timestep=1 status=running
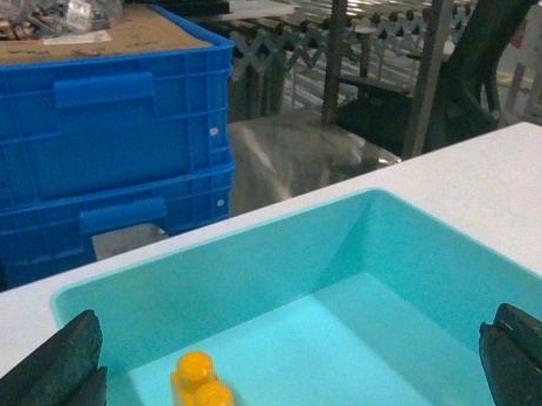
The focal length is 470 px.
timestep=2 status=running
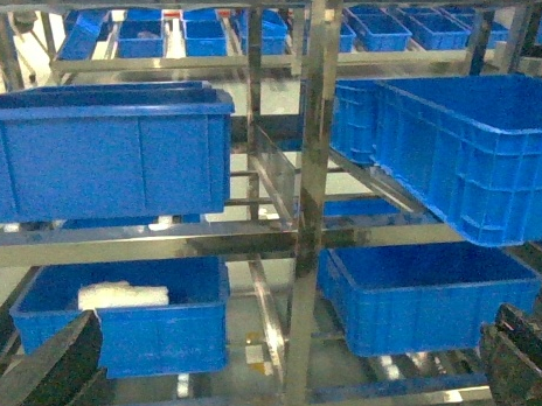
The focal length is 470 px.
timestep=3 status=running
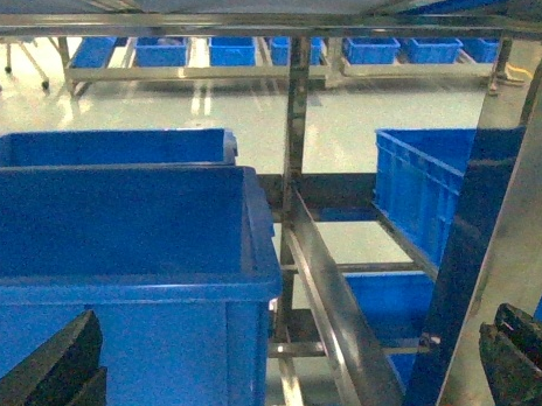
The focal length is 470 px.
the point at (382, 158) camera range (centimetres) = 98.0
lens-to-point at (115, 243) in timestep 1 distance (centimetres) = 59.4
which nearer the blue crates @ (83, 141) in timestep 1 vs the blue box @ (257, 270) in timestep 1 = blue box
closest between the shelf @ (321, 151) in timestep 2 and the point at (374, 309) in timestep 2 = shelf @ (321, 151) in timestep 2
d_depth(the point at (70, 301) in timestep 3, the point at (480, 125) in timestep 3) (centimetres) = 7.4
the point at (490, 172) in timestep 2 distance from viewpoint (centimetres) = 60.6
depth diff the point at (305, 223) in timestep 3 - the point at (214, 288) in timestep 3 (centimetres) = 54.1
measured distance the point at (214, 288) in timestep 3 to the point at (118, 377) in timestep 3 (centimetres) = 12.2
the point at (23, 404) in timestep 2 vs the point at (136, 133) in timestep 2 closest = point at (23, 404) in timestep 2
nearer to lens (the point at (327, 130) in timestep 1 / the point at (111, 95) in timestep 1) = point at (111, 95) in timestep 1
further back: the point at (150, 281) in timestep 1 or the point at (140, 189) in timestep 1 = point at (140, 189) in timestep 1
